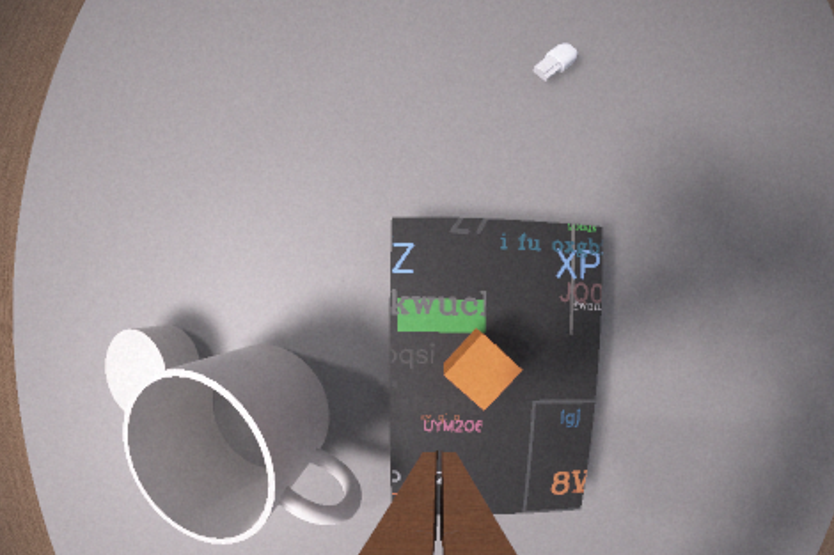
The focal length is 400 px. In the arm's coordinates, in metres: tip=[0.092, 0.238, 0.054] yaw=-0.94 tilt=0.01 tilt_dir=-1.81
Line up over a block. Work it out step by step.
Block: at (479, 369)
Going straight down, the gripper lands at: (438, 403)
Offset right in the picture ~ 0.018 m
Offset up in the picture ~ 0.025 m
Picture right, in the arm's axes = (cos(yaw), sin(yaw)) = (cos(-0.94), sin(-0.94)) = (0.590, -0.808)
Picture up, in the arm's axes = (-sin(yaw), cos(yaw)) = (0.808, 0.590)
Move = offset right * picture right + offset up * picture up = 0.018 * (0.590, -0.808) + 0.025 * (0.808, 0.590) = (0.031, 0.000) m
Goal = tip + move = (0.092, 0.238) + (0.031, 0.000) = (0.123, 0.238) m
Distance to move = sqrt(0.031**2 + 0.000**2) = 0.031 m
Already lined up (within 0.02 m)? 0.031 >= 0.02, so no
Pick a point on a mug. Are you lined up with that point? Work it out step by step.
Mug: at (219, 449)
Going straight down, the gripper lands at: (438, 403)
Offset right in the picture ~ -0.145 m
Offset up in the picture ~ -0.041 m
Picture right, in the arm's axes = (cos(yaw), sin(yaw)) = (cos(-0.94), sin(-0.94)) = (0.590, -0.808)
Picture up, in the arm's axes = (-sin(yaw), cos(yaw)) = (0.808, 0.590)
Move = offset right * picture right + offset up * picture up = -0.145 * (0.590, -0.808) + (-0.041) * (0.808, 0.590) = (-0.119, 0.093) m
Goal = tip + move = (0.092, 0.238) + (-0.119, 0.093) = (-0.027, 0.331) m
Distance to move = sqrt((-0.119)**2 + 0.093**2) = 0.151 m
Lined up (within 0.02 m)? 0.151 >= 0.02, so no
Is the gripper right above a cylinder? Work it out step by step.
Cylinder: at (144, 357)
Going straight down, the gripper lands at: (438, 403)
Offset right in the picture ~ -0.183 m
Offset up in the picture ~ 0.023 m
Picture right, in the arm's axes = (cos(yaw), sin(yaw)) = (cos(-0.94), sin(-0.94)) = (0.590, -0.808)
Picture up, in the arm's axes = (-sin(yaw), cos(yaw)) = (0.808, 0.590)
Move = offset right * picture right + offset up * picture up = -0.183 * (0.590, -0.808) + 0.023 * (0.808, 0.590) = (-0.089, 0.161) m
Goal = tip + move = (0.092, 0.238) + (-0.089, 0.161) = (0.003, 0.399) m
Distance to move = sqrt((-0.089)**2 + 0.161**2) = 0.184 m
Lined up (within 0.02 m)? 0.184 >= 0.02, so no
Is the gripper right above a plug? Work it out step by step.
Plug: at (556, 61)
Going straight down, the gripper lands at: (438, 403)
Offset right in the picture ~ 0.073 m
Offset up in the picture ~ 0.218 m
Picture right, in the arm's axes = (cos(yaw), sin(yaw)) = (cos(-0.94), sin(-0.94)) = (0.590, -0.808)
Picture up, in the arm's axes = (-sin(yaw), cos(yaw)) = (0.808, 0.590)
Move = offset right * picture right + offset up * picture up = 0.073 * (0.590, -0.808) + 0.218 * (0.808, 0.590) = (0.219, 0.070) m
Goal = tip + move = (0.092, 0.238) + (0.219, 0.070) = (0.311, 0.308) m
Distance to move = sqrt(0.219**2 + 0.070**2) = 0.230 m
Lined up (within 0.02 m)? 0.230 >= 0.02, so no
